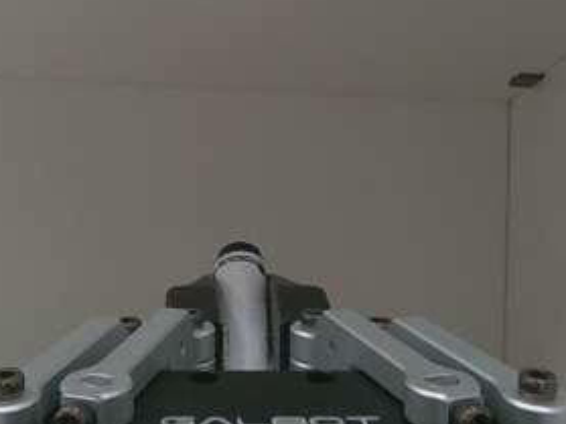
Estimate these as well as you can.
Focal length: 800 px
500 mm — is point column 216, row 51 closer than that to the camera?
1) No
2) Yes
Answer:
2
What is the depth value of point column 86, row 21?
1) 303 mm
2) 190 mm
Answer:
1
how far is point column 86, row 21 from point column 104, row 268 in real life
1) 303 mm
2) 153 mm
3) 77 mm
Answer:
2
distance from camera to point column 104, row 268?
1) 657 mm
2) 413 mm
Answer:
2
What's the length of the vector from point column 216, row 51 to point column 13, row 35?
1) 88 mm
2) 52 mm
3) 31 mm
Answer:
1
